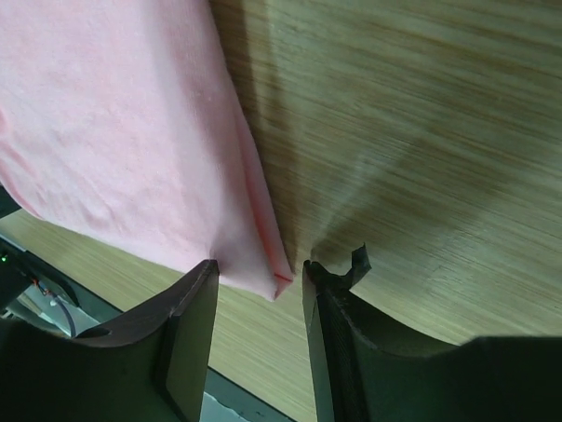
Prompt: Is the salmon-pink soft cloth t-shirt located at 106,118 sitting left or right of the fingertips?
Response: Looks like left.

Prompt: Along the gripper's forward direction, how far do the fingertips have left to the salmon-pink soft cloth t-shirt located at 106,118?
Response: 3.2 cm in the pointing direction.

